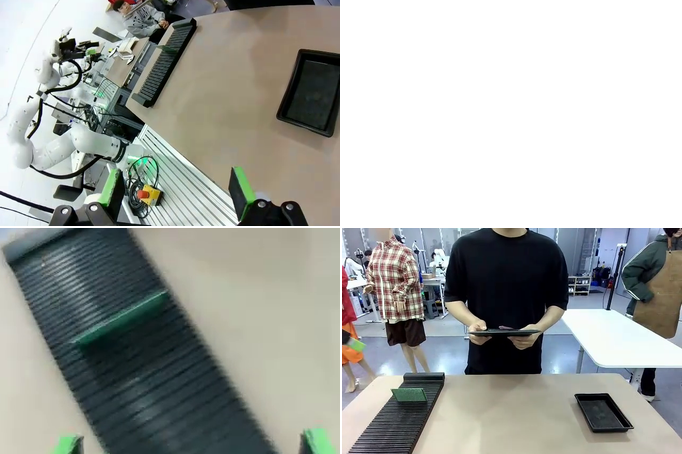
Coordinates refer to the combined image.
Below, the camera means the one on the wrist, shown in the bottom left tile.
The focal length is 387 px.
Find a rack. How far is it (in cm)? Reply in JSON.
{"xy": [147, 389], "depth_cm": 46.2}
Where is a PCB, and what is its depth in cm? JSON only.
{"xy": [120, 319], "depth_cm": 46.2}
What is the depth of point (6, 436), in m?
0.453
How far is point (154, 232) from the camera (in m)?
0.554
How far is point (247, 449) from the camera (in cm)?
44.6
